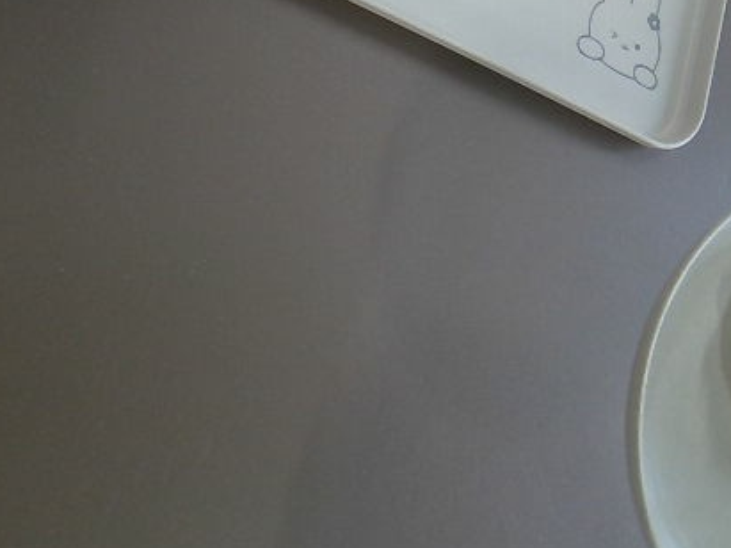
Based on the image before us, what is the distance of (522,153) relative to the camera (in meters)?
0.429

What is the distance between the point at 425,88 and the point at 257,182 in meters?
0.101

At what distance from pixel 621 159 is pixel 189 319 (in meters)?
0.257

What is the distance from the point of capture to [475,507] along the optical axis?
0.412 meters

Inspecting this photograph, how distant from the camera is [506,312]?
422 mm

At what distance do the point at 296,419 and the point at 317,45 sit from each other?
17.0cm

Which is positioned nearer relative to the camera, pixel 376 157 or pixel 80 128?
pixel 80 128

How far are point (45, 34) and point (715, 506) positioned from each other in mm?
295

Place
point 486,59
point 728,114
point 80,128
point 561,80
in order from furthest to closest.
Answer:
point 728,114 > point 561,80 > point 486,59 > point 80,128

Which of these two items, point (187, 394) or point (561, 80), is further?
point (561, 80)

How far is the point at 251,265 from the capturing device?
364mm

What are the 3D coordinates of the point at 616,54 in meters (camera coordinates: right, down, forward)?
(0.140, -0.123, 0.456)

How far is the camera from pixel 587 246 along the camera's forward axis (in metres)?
0.447

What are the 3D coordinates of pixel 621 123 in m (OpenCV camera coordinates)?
(0.143, -0.084, 0.457)

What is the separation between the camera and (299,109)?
374 millimetres

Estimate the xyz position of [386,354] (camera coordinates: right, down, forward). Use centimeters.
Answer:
(1.0, 3.8, 39.2)

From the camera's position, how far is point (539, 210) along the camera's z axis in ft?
1.422

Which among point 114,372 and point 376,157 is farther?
point 376,157

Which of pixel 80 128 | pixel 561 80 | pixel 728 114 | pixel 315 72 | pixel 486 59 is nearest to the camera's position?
pixel 80 128

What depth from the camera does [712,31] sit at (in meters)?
0.480

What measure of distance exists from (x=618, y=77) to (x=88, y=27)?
0.923 ft

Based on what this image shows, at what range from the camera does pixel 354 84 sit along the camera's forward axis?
0.387m

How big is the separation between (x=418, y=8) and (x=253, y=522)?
25.1 cm
